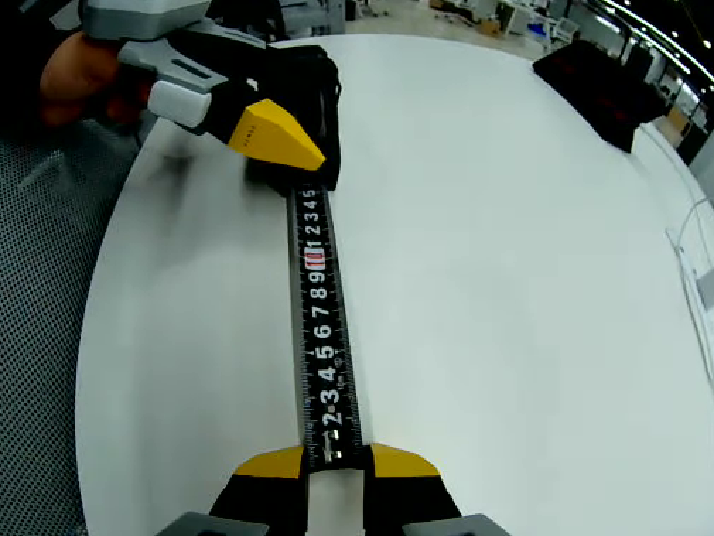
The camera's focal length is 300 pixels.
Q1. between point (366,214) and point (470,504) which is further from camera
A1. Point (366,214) is further away.

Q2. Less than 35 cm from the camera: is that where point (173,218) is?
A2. Yep

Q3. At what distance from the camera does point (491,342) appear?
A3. 14.2 cm, roughly.

